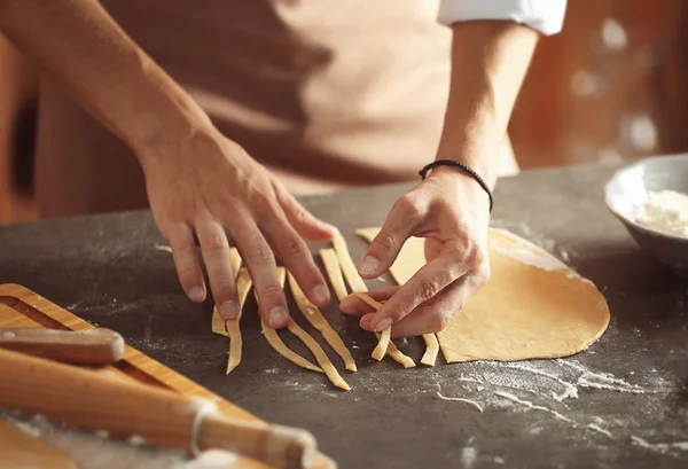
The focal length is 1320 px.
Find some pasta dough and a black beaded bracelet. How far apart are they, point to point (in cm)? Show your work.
Pasta dough: at (517, 304), depth: about 105.6 cm
Black beaded bracelet: at (461, 167), depth: about 108.3 cm
Gap in the image plane: about 11.9 cm
Depth gap = 108.3 - 105.6 = 2.7 cm
Total distance = sqrt(gap in the image plane^2 + depth gap^2) = sqrt(11.9^2 + 2.7^2) = 12.2 cm
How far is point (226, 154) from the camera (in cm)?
108.3
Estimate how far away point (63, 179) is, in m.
1.35
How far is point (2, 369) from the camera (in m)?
0.86
